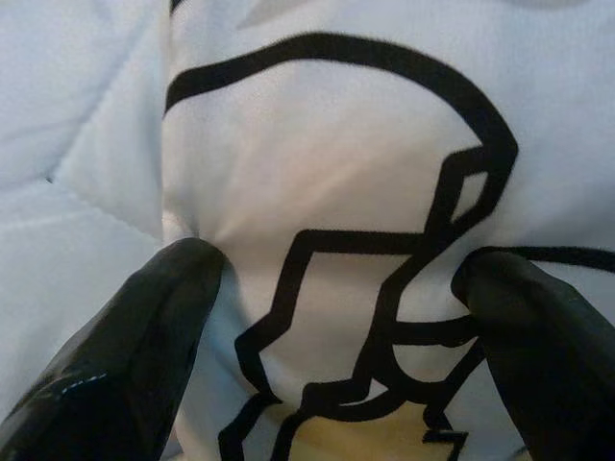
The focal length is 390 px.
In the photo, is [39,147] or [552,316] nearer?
[552,316]

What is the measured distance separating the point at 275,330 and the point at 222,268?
0.02 meters

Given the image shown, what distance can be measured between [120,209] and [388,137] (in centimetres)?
7.5

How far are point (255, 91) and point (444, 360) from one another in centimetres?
8.3

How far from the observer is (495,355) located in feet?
0.28

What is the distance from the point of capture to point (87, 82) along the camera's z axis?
0.10 m

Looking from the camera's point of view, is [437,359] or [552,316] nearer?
[552,316]

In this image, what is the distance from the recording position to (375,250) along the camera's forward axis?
9.3 centimetres

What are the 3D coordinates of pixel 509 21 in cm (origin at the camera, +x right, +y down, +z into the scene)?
(3.9, -4.1, 7.6)

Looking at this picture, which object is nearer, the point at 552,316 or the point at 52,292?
the point at 552,316

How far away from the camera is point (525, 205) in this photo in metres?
0.09

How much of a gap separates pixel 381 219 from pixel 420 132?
21 mm

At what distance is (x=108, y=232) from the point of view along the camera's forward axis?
108mm

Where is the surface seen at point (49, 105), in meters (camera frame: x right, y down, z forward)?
(-0.066, -0.031, 0.097)

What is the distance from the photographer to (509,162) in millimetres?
84

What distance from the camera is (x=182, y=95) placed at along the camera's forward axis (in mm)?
88

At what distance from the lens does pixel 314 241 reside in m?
0.09

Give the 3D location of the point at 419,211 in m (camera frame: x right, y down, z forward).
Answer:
(0.025, -0.004, 0.089)

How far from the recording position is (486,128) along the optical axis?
0.269ft

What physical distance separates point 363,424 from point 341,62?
9.5cm

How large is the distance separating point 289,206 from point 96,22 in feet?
0.21
